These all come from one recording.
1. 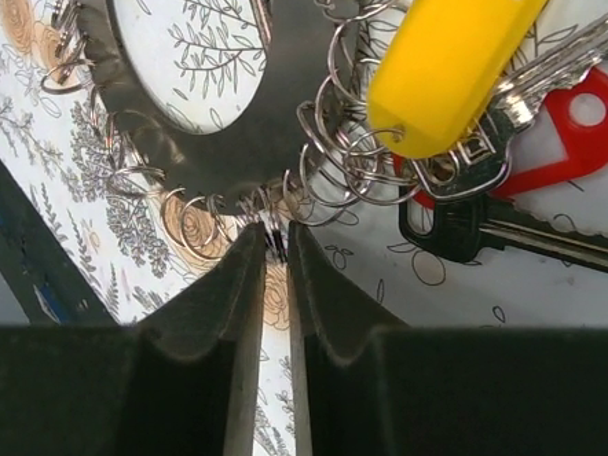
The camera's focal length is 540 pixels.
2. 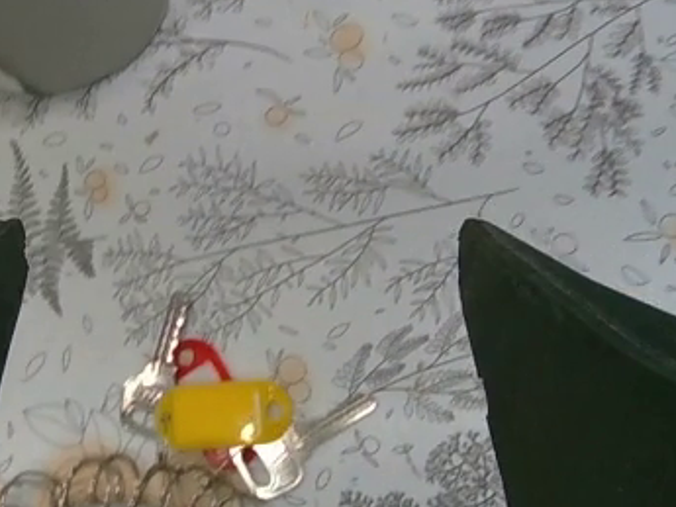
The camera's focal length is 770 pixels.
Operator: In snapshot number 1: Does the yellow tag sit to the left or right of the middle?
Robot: right
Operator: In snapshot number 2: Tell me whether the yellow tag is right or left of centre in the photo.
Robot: left
